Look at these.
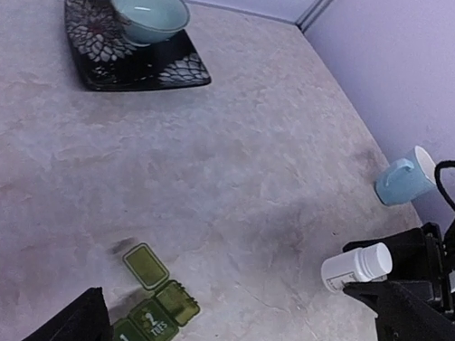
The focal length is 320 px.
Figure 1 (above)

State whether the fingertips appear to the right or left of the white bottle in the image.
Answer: left
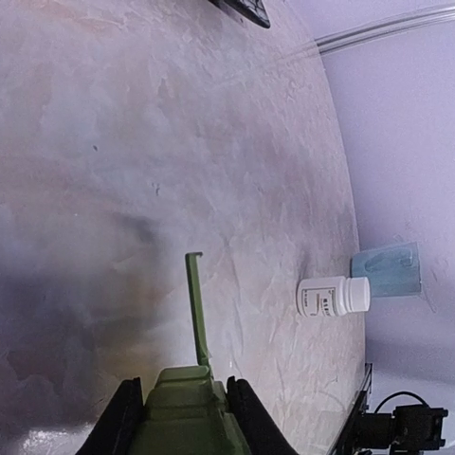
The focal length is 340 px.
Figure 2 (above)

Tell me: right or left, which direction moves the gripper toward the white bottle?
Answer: right
